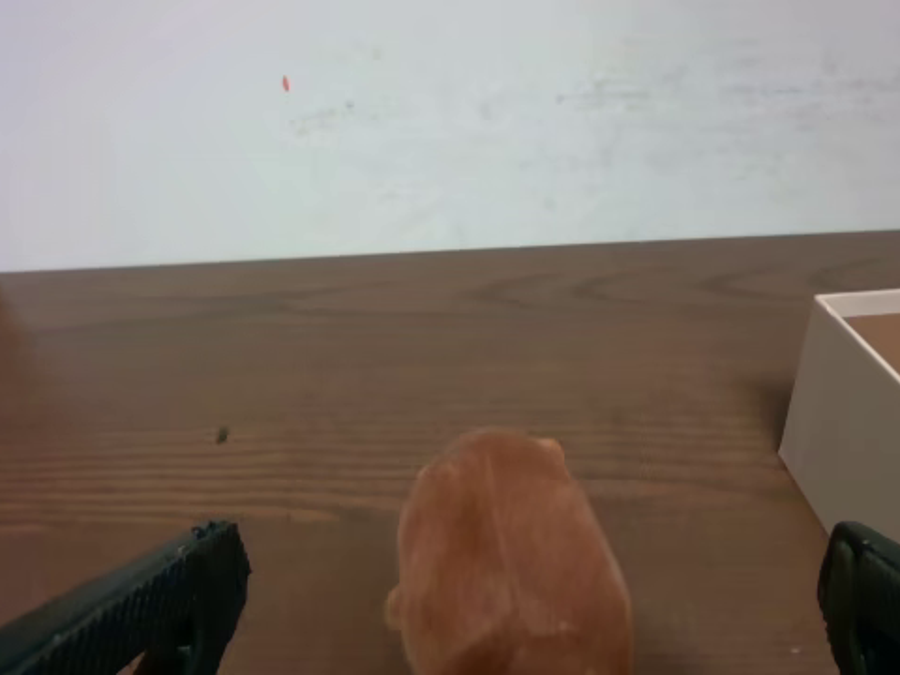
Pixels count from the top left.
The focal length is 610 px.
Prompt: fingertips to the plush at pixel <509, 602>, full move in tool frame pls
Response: left: 0.2 inches, down: 3.8 inches and forward: 2.8 inches

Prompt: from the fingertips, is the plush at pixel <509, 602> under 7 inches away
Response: yes

